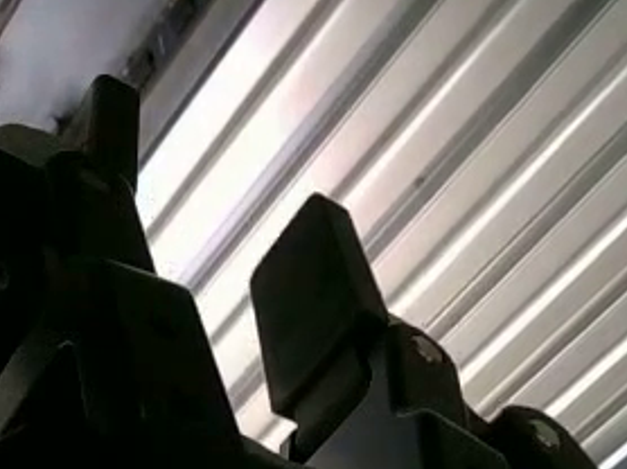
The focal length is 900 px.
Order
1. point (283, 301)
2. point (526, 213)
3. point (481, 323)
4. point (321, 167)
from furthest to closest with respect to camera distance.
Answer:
point (481, 323), point (526, 213), point (321, 167), point (283, 301)

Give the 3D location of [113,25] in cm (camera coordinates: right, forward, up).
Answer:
(-5.0, 21.7, 5.2)

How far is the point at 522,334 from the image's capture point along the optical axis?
1.015ft

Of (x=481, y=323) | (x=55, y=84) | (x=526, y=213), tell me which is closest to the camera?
(x=55, y=84)

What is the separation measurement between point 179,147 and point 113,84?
0.353ft

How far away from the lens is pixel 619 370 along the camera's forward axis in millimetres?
327

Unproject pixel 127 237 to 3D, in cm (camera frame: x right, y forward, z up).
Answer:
(-2.3, 10.7, 0.0)

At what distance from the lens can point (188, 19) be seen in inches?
8.50

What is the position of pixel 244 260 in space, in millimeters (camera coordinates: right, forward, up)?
(-21, 272, -8)

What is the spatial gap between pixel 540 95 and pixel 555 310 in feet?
0.26

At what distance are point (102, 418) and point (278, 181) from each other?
18.5 cm

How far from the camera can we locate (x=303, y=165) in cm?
25.8

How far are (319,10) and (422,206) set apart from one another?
0.07 metres

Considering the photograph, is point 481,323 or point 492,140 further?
point 481,323

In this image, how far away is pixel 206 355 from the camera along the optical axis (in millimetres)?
89

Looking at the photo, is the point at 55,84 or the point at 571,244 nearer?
the point at 55,84

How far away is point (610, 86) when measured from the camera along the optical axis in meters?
0.27

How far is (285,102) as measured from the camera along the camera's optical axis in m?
0.25

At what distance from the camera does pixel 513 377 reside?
320 mm

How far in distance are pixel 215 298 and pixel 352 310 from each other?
0.15m

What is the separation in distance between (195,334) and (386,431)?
0.03m

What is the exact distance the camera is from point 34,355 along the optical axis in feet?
0.30

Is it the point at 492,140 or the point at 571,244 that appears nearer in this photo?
the point at 492,140
